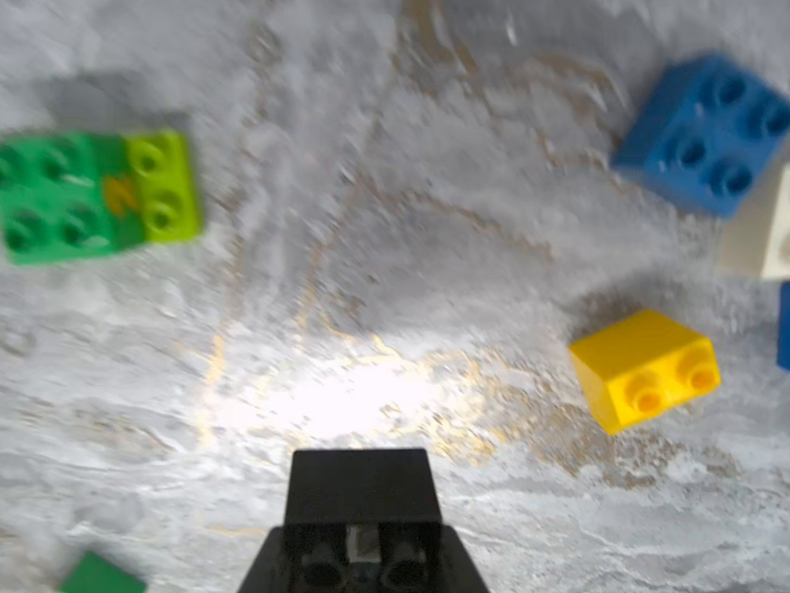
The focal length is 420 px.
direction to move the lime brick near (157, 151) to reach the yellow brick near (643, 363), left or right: right
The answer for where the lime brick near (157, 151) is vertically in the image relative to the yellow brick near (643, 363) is up.
